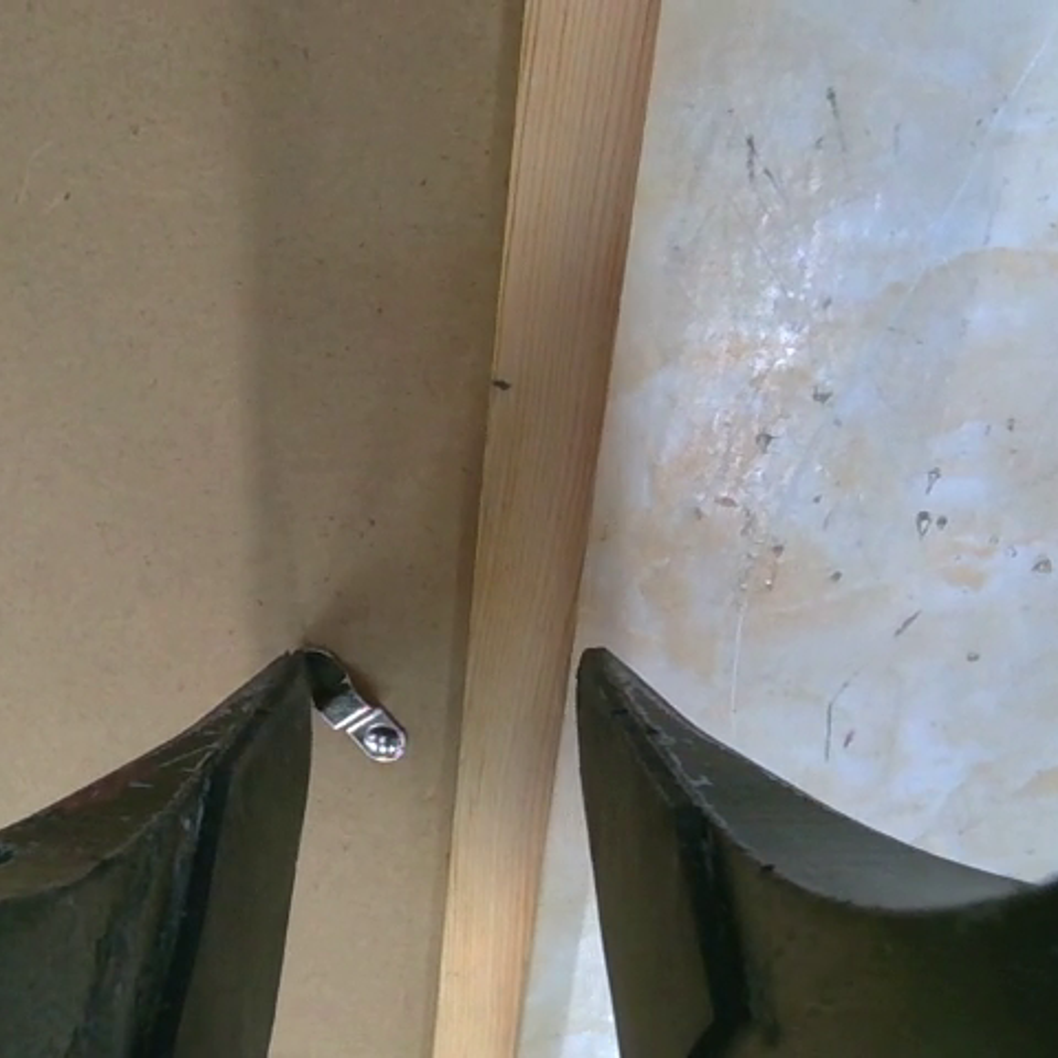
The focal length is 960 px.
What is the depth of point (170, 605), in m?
0.154
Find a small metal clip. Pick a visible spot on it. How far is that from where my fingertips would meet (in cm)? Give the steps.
Where the fingertips would meet: at (442, 667), depth ≈ 14.9 cm
Small metal clip: at (353, 715), depth ≈ 15.9 cm
Ahead = object depth - fingertip depth = 15.9 - 14.9 = 1.0 cm
Right of the fingertips ≈ -1.5 cm
Down from the fingertips ≈ 0.9 cm
Total distance = √(ahead² + right² + down²) = √(1.0² + (-1.5)² + 0.9²) = 2.0 cm
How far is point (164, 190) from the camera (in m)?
0.128
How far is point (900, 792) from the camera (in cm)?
16.8
